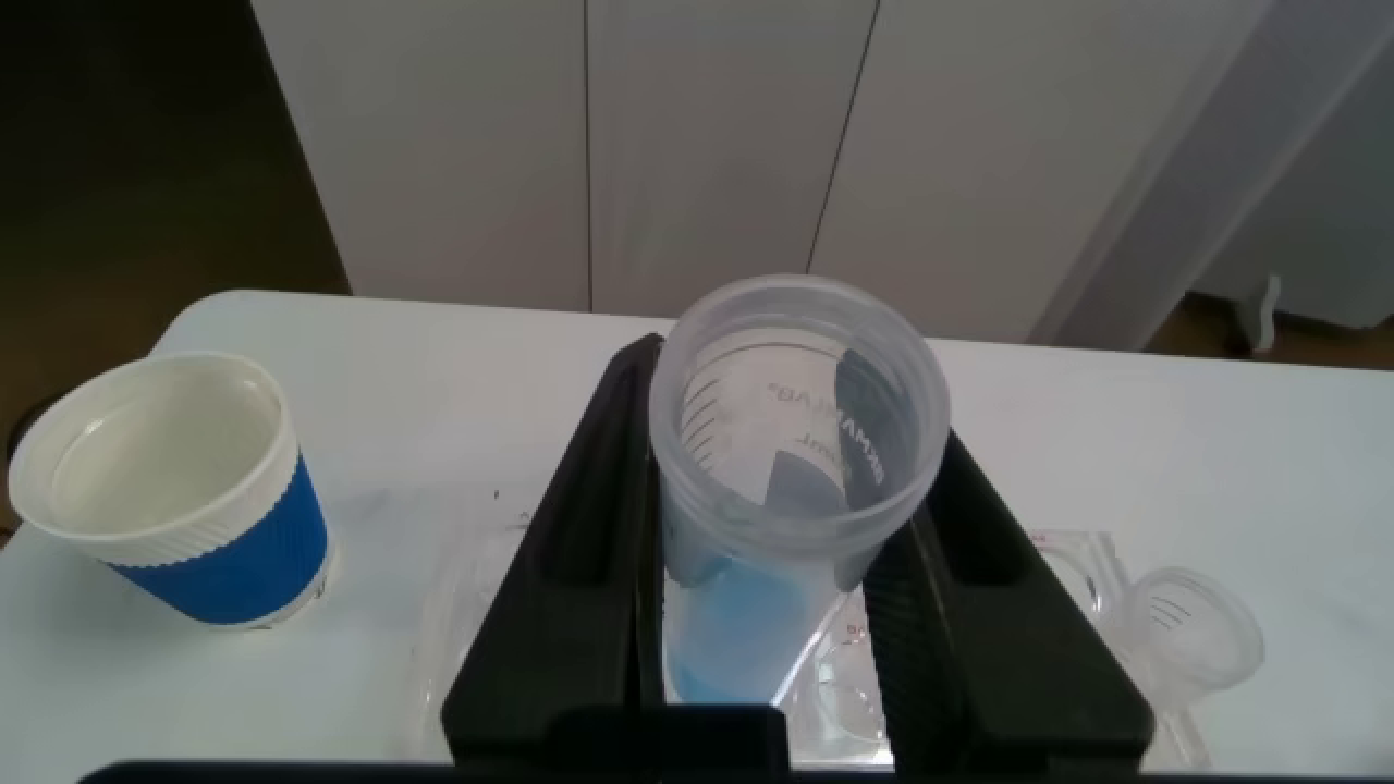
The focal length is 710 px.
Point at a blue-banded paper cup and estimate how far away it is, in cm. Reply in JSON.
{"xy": [157, 469], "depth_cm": 22.4}
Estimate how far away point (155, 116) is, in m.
1.876
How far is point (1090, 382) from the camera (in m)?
0.397
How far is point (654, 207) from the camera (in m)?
1.159
